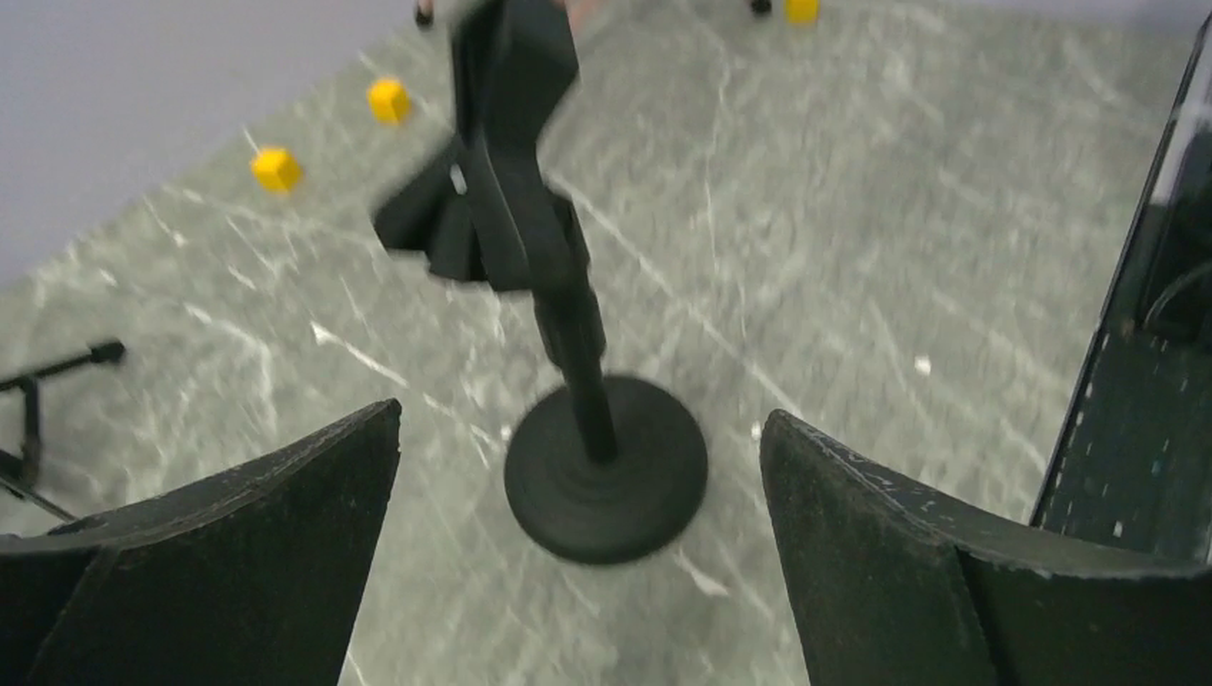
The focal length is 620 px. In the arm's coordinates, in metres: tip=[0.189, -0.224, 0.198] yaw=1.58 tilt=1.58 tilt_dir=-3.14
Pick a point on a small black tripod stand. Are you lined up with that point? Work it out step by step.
Small black tripod stand: pixel (608, 446)
Spot straight below the gripper: (638, 631)
Gap right in the image: about -0.010 m
Gap up in the image: about 0.079 m
Image right, in the arm's axes = (cos(yaw), sin(yaw)) = (cos(1.58), sin(1.58)) = (-0.009, 1.000)
Image up, in the arm's axes = (-sin(yaw), cos(yaw)) = (-1.000, -0.009)
Move = gap right * image right + gap up * image up = -0.010 * (-0.009, 1.000) + 0.079 * (-1.000, -0.009) = (-0.079, -0.011) m
Target = tip + move = (0.189, -0.224) + (-0.079, -0.011) = (0.110, -0.235) m
Distance to move = sqrt((-0.079)^2 + (-0.011)^2) = 0.080 m
Lined up (within 0.02 m)? 0.080 >= 0.02, so no
